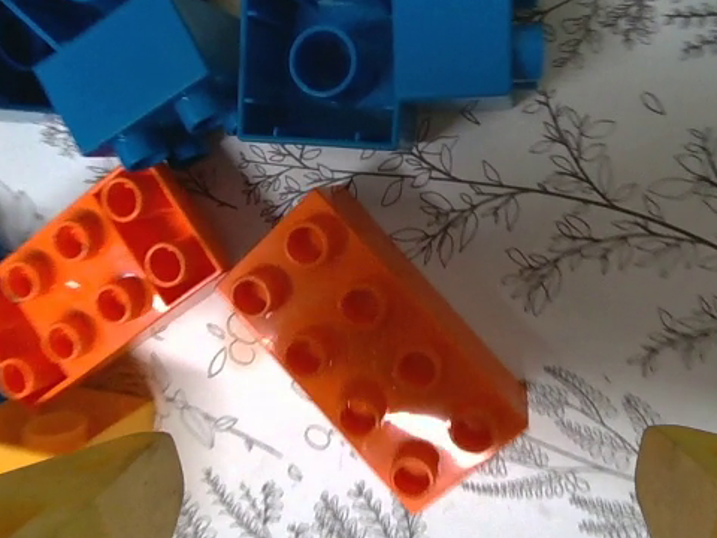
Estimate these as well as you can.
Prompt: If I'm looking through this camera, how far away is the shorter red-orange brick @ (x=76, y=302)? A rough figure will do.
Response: approximately 0.13 m

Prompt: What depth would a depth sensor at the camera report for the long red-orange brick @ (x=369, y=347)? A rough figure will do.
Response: approximately 0.12 m

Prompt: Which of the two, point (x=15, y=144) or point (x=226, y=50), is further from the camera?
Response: point (x=15, y=144)

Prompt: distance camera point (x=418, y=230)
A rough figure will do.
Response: approximately 0.13 m

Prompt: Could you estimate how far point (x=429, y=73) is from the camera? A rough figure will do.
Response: approximately 0.09 m

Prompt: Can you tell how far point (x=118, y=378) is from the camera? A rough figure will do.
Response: approximately 0.16 m

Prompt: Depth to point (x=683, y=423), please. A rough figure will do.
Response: approximately 0.12 m

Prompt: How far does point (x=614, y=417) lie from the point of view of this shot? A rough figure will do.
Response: approximately 0.13 m

